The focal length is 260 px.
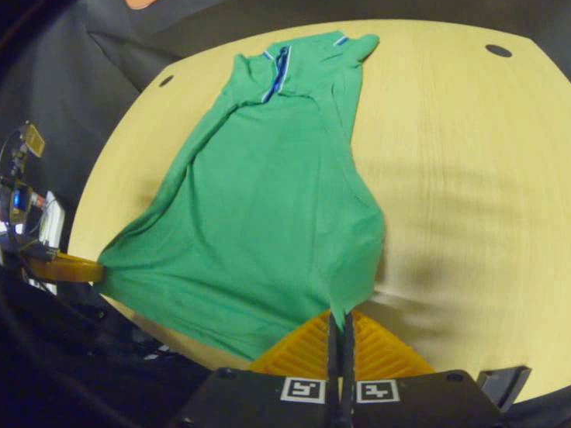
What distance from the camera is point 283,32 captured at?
0.473 meters

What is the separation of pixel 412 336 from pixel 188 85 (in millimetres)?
658

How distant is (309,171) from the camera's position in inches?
10.12

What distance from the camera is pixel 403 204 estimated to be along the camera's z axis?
0.685 ft

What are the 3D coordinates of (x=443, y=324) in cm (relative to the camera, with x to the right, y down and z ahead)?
(12.4, 10.8, 15.6)

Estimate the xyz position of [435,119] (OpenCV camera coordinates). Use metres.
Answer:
(0.167, -0.126, 0.228)

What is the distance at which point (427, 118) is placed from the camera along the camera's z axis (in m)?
0.232

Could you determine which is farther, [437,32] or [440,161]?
[437,32]

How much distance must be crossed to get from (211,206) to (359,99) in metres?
0.238

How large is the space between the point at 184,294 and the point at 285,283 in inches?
4.85

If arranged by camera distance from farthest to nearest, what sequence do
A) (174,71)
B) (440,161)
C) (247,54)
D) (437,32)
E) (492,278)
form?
(174,71), (247,54), (437,32), (440,161), (492,278)

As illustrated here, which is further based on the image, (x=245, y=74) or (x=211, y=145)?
(x=245, y=74)

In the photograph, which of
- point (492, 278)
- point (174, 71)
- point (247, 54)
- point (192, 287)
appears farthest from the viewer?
point (174, 71)

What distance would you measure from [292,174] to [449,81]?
265mm

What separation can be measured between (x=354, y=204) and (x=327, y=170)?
53 mm

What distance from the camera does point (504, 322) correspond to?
0.131 m

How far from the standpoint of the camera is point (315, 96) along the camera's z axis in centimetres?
29.8

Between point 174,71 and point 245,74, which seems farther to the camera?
point 174,71

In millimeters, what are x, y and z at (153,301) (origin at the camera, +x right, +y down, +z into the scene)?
(-173, 121, 262)

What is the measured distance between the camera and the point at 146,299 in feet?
0.876

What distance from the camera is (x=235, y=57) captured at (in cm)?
42.2

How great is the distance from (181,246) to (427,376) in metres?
0.279

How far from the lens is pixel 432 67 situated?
0.856ft
